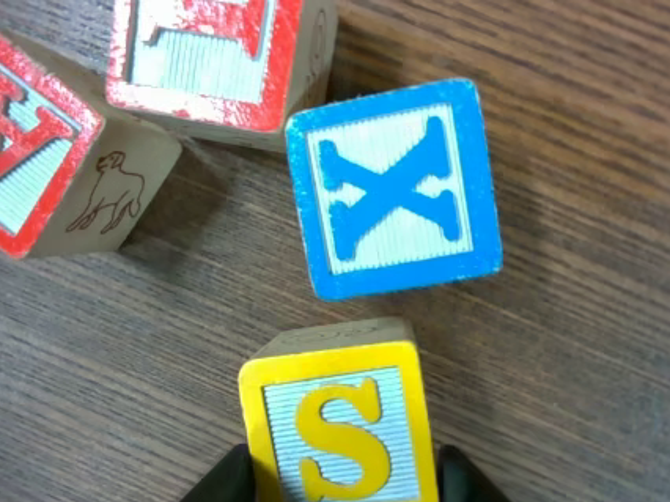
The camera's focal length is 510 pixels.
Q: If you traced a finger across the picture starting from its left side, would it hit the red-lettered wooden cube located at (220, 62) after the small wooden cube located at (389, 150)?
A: No.
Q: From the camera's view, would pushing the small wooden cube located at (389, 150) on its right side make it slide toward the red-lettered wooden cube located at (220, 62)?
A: Yes.
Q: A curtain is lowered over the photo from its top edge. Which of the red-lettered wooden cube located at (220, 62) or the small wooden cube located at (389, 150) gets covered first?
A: The red-lettered wooden cube.
